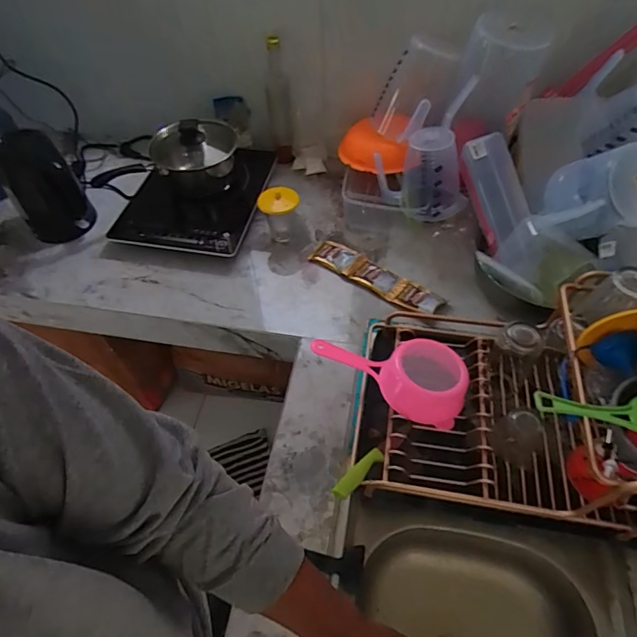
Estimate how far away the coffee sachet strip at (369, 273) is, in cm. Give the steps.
Edge pixels: (315, 247), (439, 312)
Real size: about 28.6 cm
Apparent size = sqrt((439 - 315)^2 + (312 - 247)^2) = 140 px
Focal length: about 450 px
Distance = focal length * real size / apparent size = 450 * 28.6 / 140 = 91.9 cm
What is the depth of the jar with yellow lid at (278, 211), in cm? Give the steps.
Edge pixels: (278, 186), (278, 242)
Real size: about 12.3 cm
Apparent size = 242 - 186 = 56 px
Distance = focal length * real size / apparent size = 450 * 12.3 / 56 = 98.8 cm
